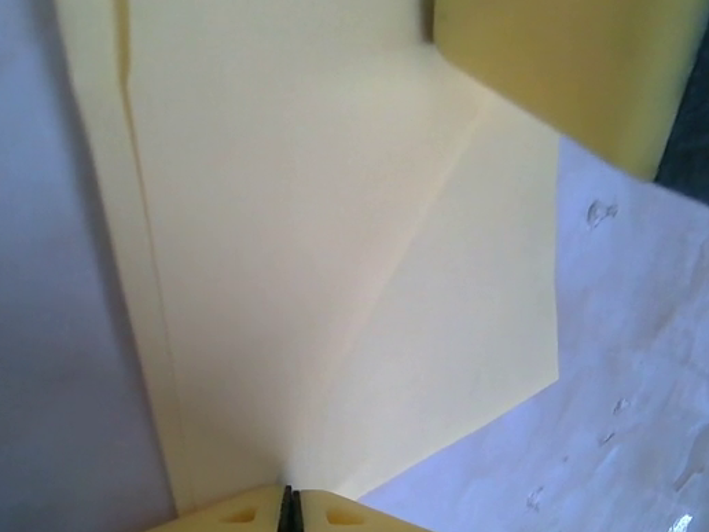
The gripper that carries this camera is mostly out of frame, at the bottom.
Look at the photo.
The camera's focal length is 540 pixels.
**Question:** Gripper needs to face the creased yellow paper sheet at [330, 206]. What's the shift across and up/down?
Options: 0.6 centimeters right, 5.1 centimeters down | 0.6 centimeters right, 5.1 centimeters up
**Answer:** 0.6 centimeters right, 5.1 centimeters up

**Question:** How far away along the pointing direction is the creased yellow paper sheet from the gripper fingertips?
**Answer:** 1.4 centimeters

